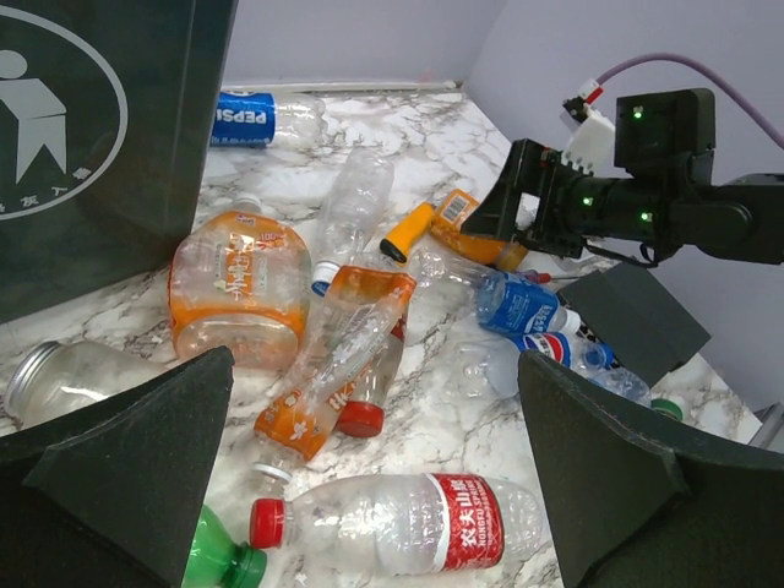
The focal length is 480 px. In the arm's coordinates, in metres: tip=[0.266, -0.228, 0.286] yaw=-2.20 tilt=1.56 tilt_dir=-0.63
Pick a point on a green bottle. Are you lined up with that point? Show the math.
Green bottle: at (218, 562)
Spot straight below the gripper: (258, 535)
Error right in the picture ≈ -0.021 m
Error up in the picture ≈ -0.017 m
Picture right, in the arm's axes = (cos(yaw), sin(yaw)) = (cos(-2.20), sin(-2.20)) = (-0.589, -0.808)
Picture up, in the arm's axes = (-sin(yaw), cos(yaw)) = (0.808, -0.589)
Move = error right × picture right + error up × picture up = -0.021 × (-0.589, -0.808) + (-0.017) × (0.808, -0.589) = (-0.001, 0.027) m
Target = tip + move = (0.266, -0.228) + (-0.001, 0.027) = (0.265, -0.201) m
Distance to move = √((-0.001)² + 0.027²) = 0.027 m
Lined up (within 0.02 m)? 0.027 ≥ 0.02, so no
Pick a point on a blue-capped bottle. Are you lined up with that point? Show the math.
Blue-capped bottle: at (512, 306)
Spot straight below the gripper: (258, 535)
Error right in the picture ≈ 0.223 m
Error up in the picture ≈ 0.244 m
Picture right, in the arm's axes = (cos(yaw), sin(yaw)) = (cos(-2.20), sin(-2.20)) = (-0.589, -0.808)
Picture up, in the arm's axes = (-sin(yaw), cos(yaw)) = (0.808, -0.589)
Move = error right × picture right + error up × picture up = 0.223 × (-0.589, -0.808) + 0.244 × (0.808, -0.589) = (0.066, -0.324) m
Target = tip + move = (0.266, -0.228) + (0.066, -0.324) = (0.332, -0.552) m
Distance to move = √(0.066² + (-0.324)²) = 0.331 m
Lined up (within 0.02 m)? 0.331 ≥ 0.02, so no
